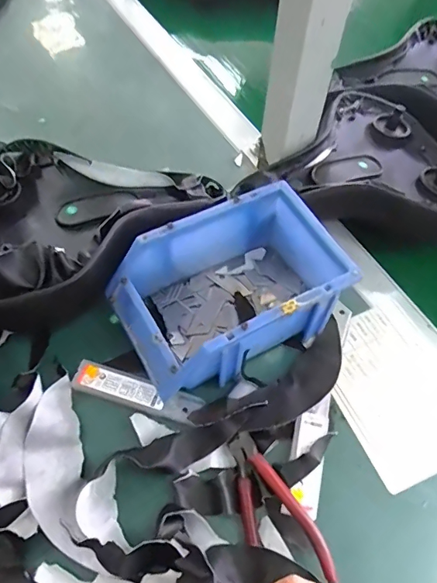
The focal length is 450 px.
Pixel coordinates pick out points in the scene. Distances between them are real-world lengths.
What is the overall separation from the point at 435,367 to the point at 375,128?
27.7 centimetres

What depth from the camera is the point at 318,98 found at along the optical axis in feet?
1.435

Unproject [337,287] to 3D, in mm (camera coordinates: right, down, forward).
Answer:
(92, -2, 347)

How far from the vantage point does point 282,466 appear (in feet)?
1.086

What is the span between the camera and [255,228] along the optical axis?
16.86 inches

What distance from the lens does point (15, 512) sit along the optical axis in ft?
1.010

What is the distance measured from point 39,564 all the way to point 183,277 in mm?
259

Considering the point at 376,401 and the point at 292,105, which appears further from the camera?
the point at 292,105

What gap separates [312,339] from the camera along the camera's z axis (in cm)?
40.0

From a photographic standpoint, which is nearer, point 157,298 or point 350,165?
point 157,298

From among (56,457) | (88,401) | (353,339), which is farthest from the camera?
(353,339)

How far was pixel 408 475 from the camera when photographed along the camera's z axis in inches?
13.32

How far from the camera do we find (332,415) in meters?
0.359

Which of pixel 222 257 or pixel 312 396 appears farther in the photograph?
pixel 222 257

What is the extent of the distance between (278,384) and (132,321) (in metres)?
0.131

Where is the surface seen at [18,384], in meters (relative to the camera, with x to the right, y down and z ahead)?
(-0.165, 0.078, 0.363)

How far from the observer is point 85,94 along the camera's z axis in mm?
583

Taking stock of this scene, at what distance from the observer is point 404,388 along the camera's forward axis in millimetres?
385

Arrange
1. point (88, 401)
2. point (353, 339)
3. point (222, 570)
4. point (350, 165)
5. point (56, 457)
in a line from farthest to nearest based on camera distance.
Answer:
point (350, 165) → point (353, 339) → point (88, 401) → point (56, 457) → point (222, 570)

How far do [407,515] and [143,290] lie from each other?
0.286m

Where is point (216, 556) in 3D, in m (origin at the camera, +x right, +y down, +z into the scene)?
(-0.001, 0.188, 0.297)

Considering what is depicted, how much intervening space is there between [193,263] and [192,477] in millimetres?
190

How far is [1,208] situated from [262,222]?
23.7 cm
